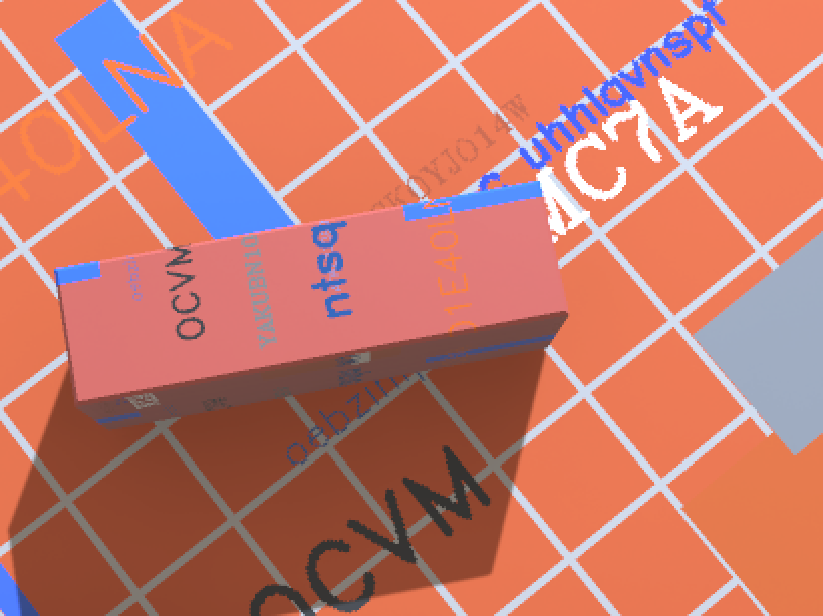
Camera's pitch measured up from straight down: 13°
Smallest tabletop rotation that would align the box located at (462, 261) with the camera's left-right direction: 11°
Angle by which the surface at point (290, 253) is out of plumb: 90°
